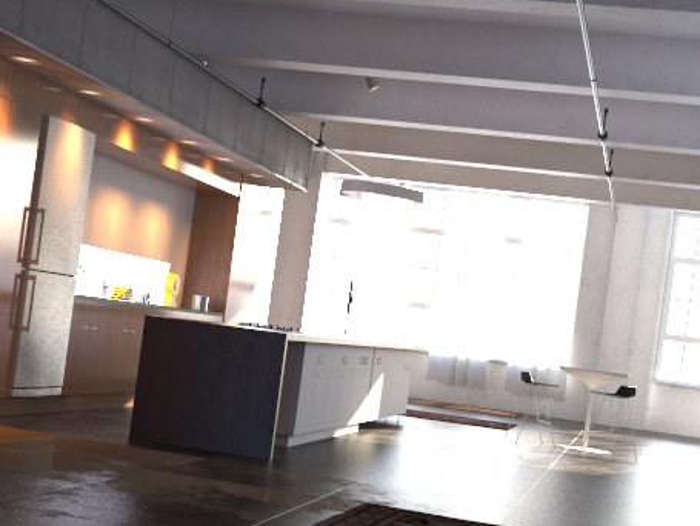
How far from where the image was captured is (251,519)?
710 centimetres

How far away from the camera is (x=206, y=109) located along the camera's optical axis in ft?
43.2

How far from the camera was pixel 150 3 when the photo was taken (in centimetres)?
1317

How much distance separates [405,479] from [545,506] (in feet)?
3.73

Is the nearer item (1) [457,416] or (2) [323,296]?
(1) [457,416]

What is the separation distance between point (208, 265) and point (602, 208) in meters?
9.44

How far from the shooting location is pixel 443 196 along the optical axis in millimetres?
24118

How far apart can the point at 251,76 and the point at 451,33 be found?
13.2 feet

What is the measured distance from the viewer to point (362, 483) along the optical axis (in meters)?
9.43

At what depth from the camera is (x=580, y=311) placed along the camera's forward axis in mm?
23357

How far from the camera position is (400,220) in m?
24.1

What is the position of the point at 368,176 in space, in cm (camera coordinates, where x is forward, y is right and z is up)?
(2027, 27, 128)

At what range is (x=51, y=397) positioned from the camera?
11.7 m

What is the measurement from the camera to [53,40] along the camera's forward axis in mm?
9764

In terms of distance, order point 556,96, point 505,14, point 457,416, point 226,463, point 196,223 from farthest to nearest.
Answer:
1. point 457,416
2. point 196,223
3. point 556,96
4. point 505,14
5. point 226,463

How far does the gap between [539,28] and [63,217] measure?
4558 mm

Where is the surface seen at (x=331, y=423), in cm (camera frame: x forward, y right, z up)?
(1272, -17, -151)

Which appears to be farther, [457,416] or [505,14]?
[457,416]

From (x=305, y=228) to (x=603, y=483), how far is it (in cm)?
1037

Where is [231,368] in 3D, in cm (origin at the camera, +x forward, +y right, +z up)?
(1032, -90, -80)

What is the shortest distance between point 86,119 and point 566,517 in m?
5.40

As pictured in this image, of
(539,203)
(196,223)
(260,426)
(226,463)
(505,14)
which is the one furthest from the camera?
(539,203)

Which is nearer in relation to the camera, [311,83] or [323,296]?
[311,83]
